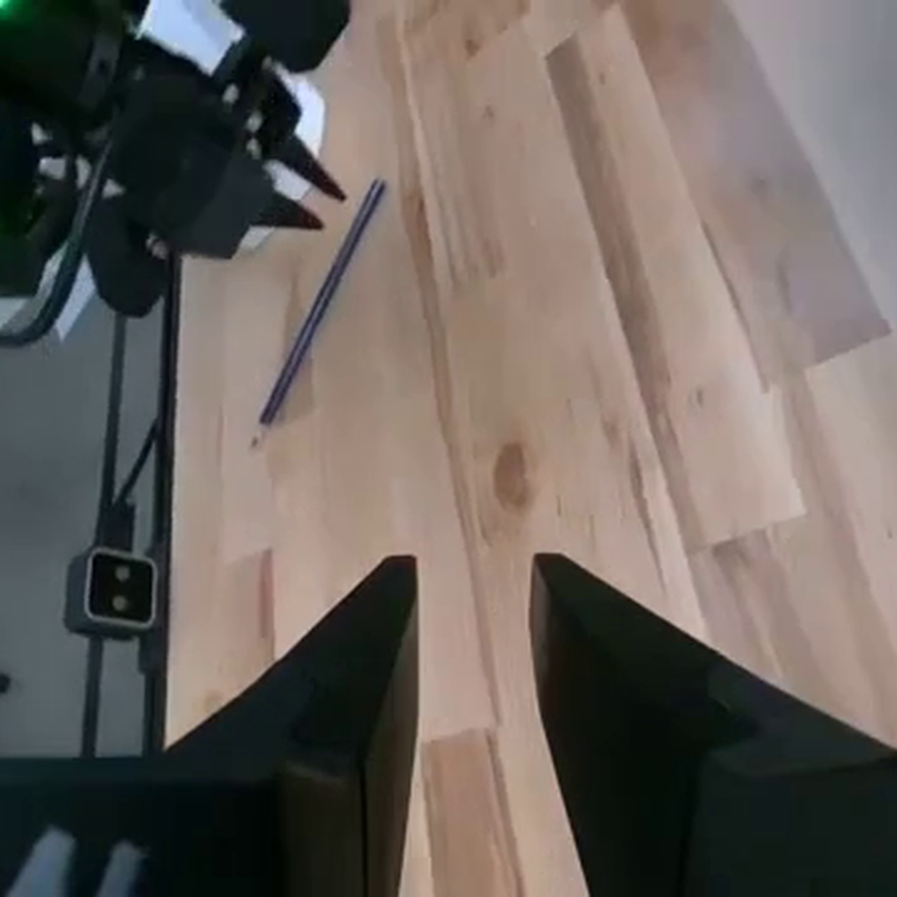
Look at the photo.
(1) If I want the fingers aimed exactly at the dark purple pencil located at (377, 188), how do I shift them without going forward?
Solution: 29mm to the left, 32mm up
(2) How far back from the lens is the dark purple pencil located at (377, 188)?
Solution: 487mm
